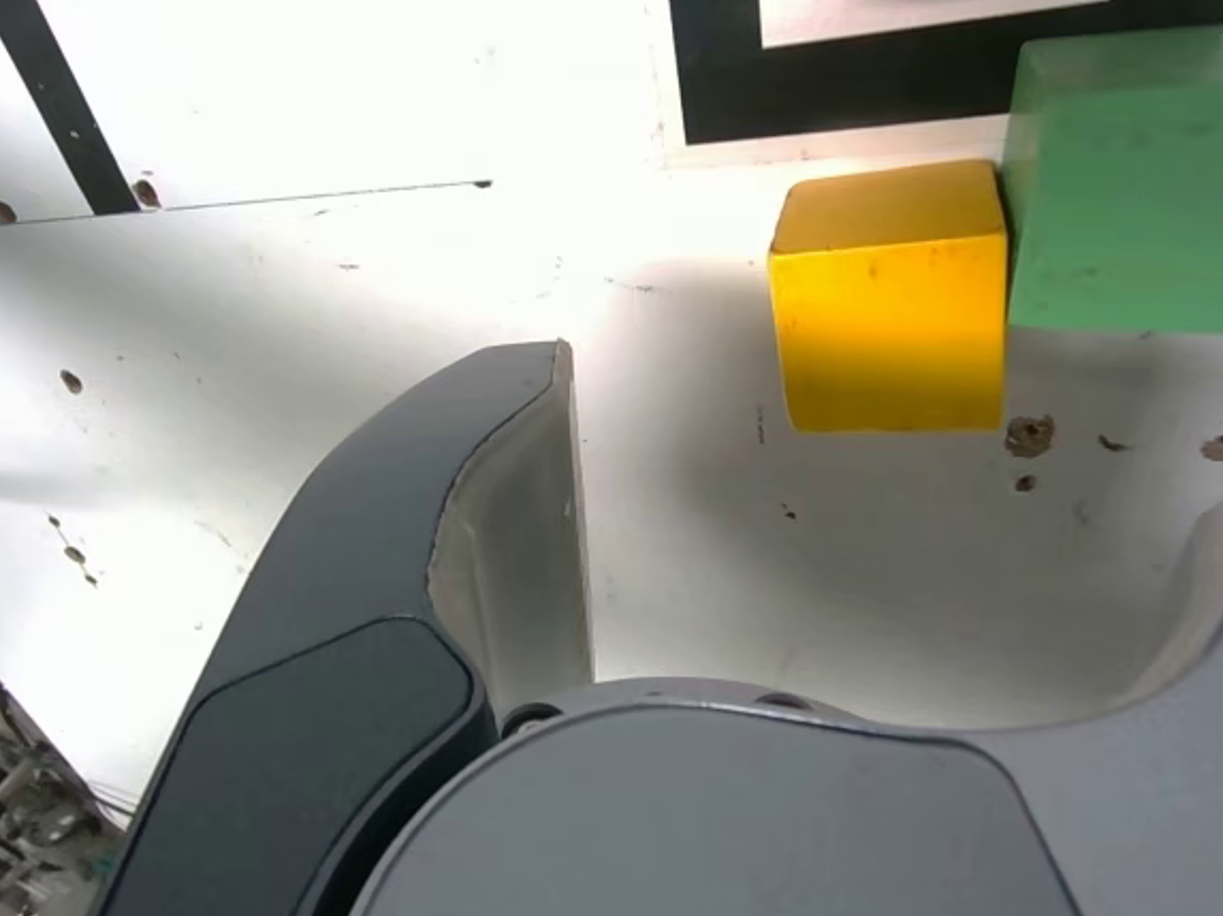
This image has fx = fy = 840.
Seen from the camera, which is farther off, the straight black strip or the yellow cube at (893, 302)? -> The straight black strip.
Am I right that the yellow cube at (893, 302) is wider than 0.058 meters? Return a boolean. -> False
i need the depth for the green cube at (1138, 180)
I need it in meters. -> 0.128 meters.
